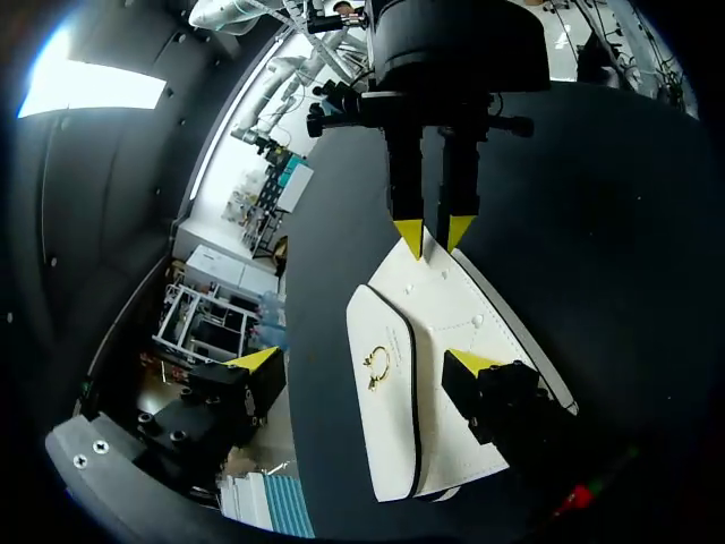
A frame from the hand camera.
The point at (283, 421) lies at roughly 242 cm from the camera.
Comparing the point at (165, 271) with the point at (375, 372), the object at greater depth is the point at (165, 271).
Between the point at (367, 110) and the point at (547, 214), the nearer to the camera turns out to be the point at (367, 110).
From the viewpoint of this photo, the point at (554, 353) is 12 cm away.
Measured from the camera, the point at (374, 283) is 25 cm away.
